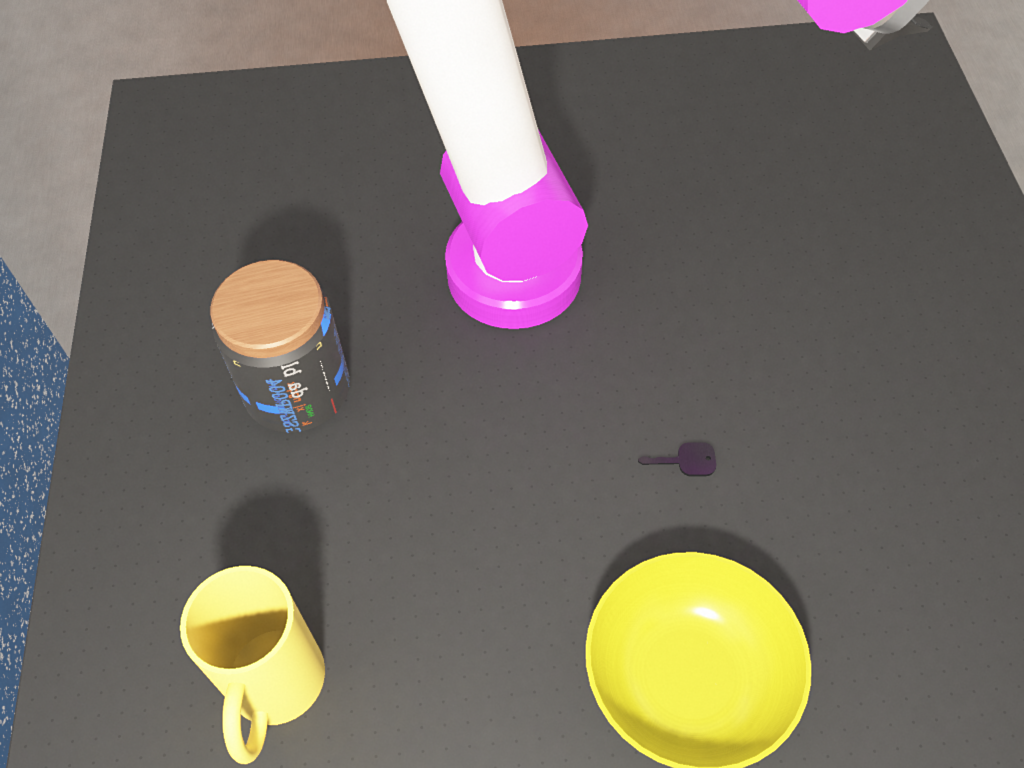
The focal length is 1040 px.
the jar located at (280,345) camera range = 71.4 cm.
distance the jar located at (280,345) to the mug located at (241,637) = 20.0 cm.
the key located at (689,459) z-depth = 78.7 cm.
spatial distance point (299,295) to the bowl located at (698,662) = 37.5 cm.
